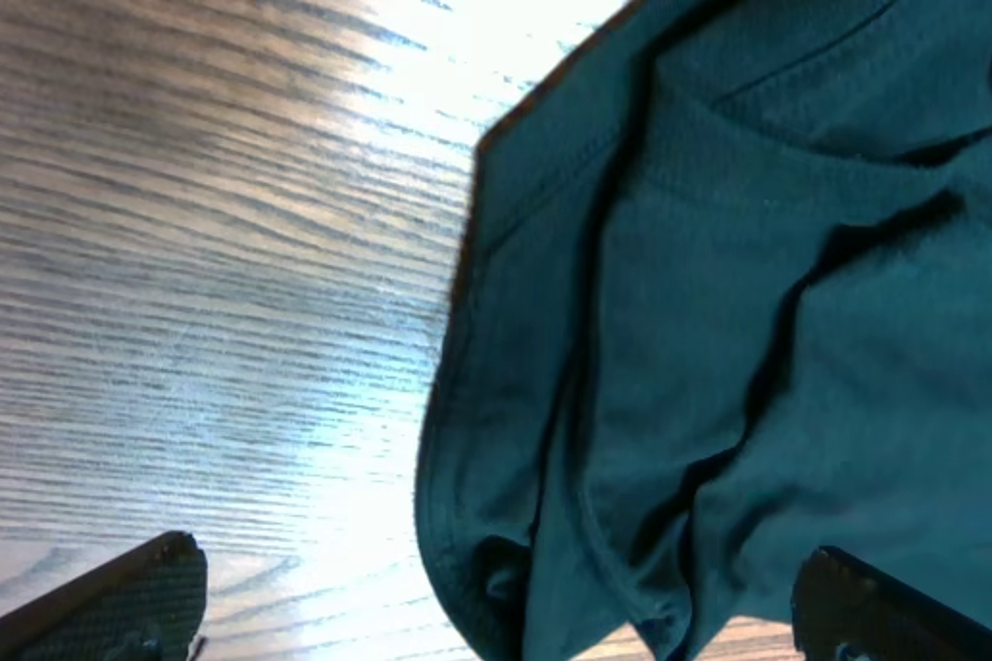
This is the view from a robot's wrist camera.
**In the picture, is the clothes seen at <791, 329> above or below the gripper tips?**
above

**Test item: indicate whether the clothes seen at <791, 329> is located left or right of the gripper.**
right

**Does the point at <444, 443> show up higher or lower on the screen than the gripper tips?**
higher

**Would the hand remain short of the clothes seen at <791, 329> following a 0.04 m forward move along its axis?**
yep

